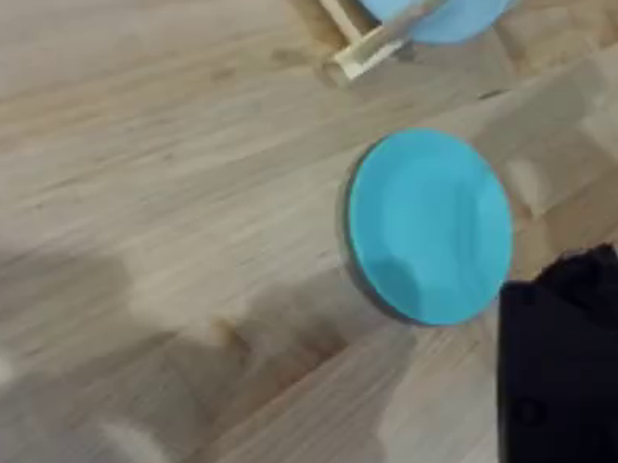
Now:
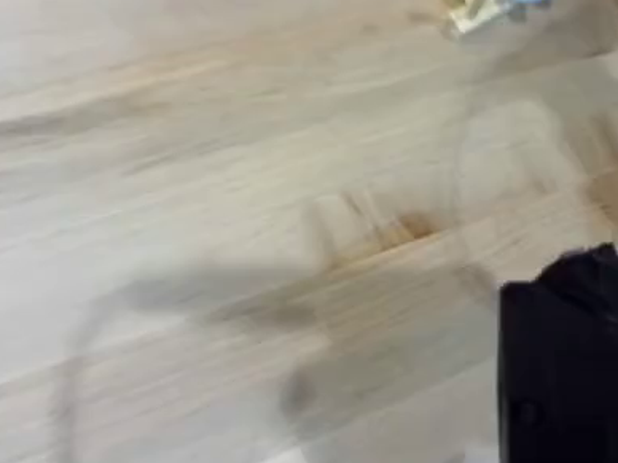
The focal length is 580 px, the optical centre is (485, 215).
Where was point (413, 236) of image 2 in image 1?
[320, 357]
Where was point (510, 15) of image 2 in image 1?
[398, 53]
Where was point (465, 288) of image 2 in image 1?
[388, 409]
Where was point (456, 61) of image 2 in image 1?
[341, 114]
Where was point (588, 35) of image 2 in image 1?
[477, 75]
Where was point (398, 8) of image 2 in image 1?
[259, 44]
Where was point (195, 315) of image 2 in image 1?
out of view
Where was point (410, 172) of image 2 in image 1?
[302, 271]
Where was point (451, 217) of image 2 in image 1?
[360, 320]
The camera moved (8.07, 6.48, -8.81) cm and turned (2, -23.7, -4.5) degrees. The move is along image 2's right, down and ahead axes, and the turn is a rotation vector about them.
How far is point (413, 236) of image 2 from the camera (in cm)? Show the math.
Same point in image 1: (320, 357)
Lens distortion: small
Corrected for the turn = (320, 357) rotated by (-2, 23.7, 4.5) degrees = (553, 370)
Shift in x = 553 - 413 = 140 px
Pixels from centre = 553 - 485 = 68 px
Depth = (focal length * move right - pixels from centre * move ahead) / shift = (580 * 8.07 - 68 * (-8.81)) / 140 = (4680.6 - (-599.08)) / 140 = 5279.68 / 140 = 37.7 cm
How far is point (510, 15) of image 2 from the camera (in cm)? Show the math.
Same point in image 1: (398, 53)
Lens distortion: small
Corrected for the turn = (398, 53) rotated by (-2, 23.7, 4.5) degrees = (654, 74)
Shift in x = 654 - 510 = 144 px
Pixels from centre = 654 - 485 = 169 px
Depth = (focal length * move right - pixels from centre * move ahead) / shift = (580 * 8.07 - 169 * (-8.81)) / 144 = (4680.6 - (-1488.89)) / 144 = 6169.49 / 144 = 42.8 cm
